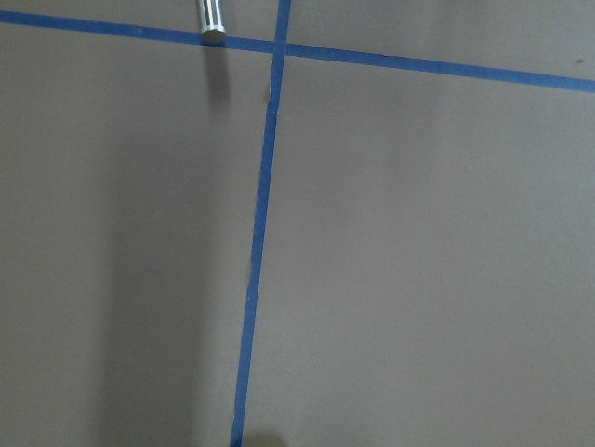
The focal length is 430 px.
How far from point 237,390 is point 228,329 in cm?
5.4

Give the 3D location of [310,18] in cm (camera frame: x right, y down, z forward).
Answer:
(1.0, -17.3, 36.4)

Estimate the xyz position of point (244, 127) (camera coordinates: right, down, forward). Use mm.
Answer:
(-46, -81, 366)

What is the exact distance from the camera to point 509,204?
376 millimetres

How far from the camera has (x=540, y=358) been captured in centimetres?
38.1

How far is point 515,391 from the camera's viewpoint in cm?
38.1

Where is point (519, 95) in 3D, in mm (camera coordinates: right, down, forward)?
(191, -110, 373)

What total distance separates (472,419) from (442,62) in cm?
31.3

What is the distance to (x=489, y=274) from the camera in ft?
1.237

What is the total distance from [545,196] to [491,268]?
79mm

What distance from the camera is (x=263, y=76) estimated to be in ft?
1.197

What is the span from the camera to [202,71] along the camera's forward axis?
36.3cm

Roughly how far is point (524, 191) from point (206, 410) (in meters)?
0.336

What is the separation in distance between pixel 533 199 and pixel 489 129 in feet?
0.238

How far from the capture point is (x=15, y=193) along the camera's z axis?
1.186 ft

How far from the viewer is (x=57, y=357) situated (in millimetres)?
367

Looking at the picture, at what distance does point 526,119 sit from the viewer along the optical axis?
14.71 inches

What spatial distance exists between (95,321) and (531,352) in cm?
38.2
